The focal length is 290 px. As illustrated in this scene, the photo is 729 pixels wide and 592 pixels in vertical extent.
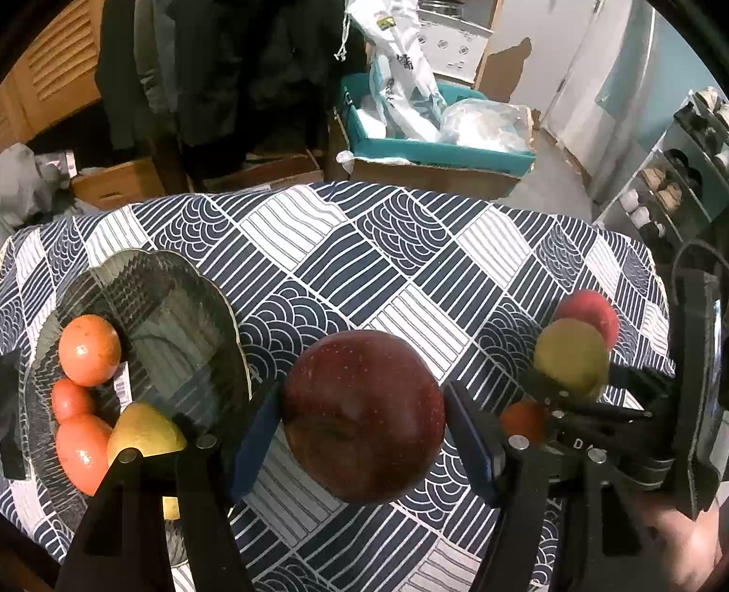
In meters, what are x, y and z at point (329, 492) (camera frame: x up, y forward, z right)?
(-0.079, 0.098, -0.014)

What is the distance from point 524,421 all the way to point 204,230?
31.2 centimetres

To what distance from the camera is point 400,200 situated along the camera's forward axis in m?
0.276

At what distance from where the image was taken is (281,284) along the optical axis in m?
0.222

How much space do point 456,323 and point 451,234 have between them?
91mm

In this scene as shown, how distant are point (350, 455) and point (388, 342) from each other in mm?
43

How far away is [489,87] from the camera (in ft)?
3.985

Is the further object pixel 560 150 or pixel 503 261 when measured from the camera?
pixel 560 150

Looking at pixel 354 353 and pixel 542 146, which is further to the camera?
pixel 542 146

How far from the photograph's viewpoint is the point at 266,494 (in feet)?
0.491

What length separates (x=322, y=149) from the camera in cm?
62.1

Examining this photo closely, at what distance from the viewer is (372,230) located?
256 millimetres

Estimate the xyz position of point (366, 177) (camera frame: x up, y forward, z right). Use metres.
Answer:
(0.192, 0.445, 0.003)

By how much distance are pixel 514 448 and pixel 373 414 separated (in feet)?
0.151

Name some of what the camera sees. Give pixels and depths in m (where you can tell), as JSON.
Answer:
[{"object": "teal box", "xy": [438, 151], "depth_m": 0.410}, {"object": "dark red apple", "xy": [363, 414], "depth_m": 0.089}, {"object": "patterned tablecloth", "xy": [344, 253], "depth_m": 0.237}, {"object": "glass plate", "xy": [230, 315]}]

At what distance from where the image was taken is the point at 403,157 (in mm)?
413

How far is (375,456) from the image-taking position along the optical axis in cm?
8.8

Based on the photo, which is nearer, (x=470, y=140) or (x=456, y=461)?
(x=456, y=461)
